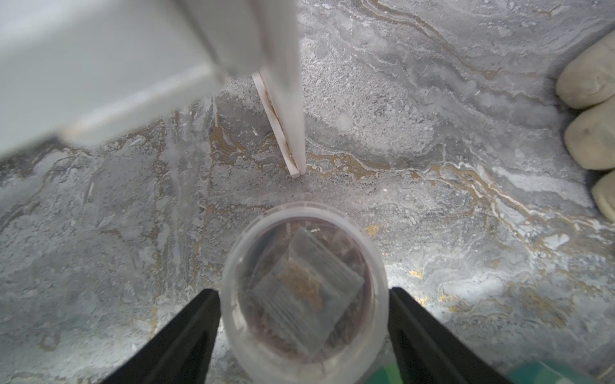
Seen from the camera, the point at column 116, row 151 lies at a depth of 16.4 cm.
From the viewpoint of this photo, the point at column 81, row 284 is 15.5 cm away.
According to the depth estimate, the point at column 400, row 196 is 15.0 cm from the camera.
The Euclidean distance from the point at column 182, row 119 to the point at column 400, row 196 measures 16.9 cm.
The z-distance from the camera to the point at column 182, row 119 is 16.4 cm.
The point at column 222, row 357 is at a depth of 14.6 cm.
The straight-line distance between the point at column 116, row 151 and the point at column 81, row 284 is 9.3 cm.
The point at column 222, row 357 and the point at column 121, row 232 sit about 11.1 cm from each other.
